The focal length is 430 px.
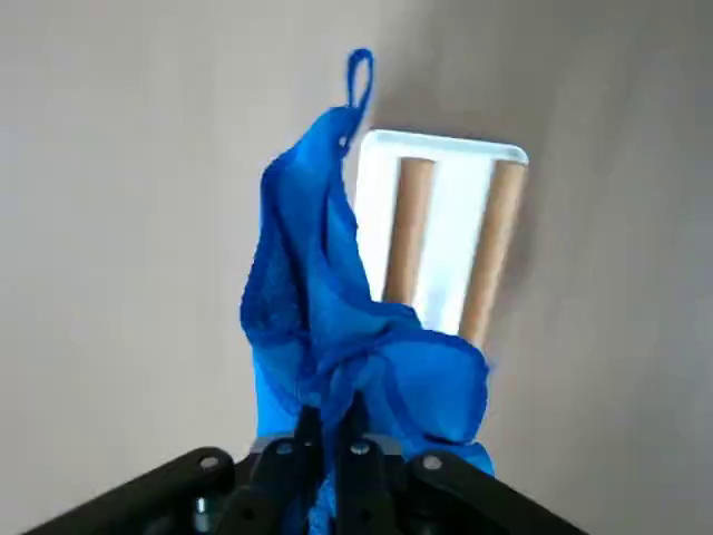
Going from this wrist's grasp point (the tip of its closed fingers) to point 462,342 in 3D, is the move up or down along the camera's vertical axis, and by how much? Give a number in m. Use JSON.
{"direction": "up", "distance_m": 0.026}

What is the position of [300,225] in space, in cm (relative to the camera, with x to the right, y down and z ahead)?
(-2.0, -1.6, 14.7)

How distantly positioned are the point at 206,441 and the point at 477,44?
1.307 ft

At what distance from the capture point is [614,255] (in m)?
0.293

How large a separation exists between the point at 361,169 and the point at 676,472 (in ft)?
1.137

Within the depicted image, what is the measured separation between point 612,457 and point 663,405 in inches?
2.37

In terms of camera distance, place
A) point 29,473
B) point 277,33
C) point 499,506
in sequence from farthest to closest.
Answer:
point 29,473 → point 277,33 → point 499,506

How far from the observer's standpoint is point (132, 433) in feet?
1.378

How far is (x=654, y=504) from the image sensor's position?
0.359m

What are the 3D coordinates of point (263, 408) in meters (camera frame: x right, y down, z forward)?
(-0.033, 0.046, 0.148)

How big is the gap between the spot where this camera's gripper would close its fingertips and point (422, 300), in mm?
174

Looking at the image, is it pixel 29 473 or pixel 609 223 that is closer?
pixel 609 223

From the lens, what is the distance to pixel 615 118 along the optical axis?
264 mm

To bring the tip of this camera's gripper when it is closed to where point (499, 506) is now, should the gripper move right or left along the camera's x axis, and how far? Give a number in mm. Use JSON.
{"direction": "right", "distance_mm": 37}

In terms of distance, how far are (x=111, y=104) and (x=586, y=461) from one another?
462 millimetres

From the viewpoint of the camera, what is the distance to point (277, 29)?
0.902 ft

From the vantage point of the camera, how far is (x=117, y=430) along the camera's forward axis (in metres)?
0.422

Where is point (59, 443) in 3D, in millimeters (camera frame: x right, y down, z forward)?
(-308, 174, 441)

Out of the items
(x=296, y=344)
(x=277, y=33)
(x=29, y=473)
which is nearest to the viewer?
(x=296, y=344)

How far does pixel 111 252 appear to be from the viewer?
1.158ft

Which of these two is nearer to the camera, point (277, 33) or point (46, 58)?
point (277, 33)

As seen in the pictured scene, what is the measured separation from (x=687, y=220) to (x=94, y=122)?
41.8cm

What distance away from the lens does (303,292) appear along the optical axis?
0.484ft

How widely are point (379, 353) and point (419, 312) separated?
0.187m

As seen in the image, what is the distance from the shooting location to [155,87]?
30.0 centimetres

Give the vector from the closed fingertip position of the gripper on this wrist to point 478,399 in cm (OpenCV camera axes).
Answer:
(5.2, -0.4, 0.2)

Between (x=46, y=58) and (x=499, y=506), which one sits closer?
(x=499, y=506)
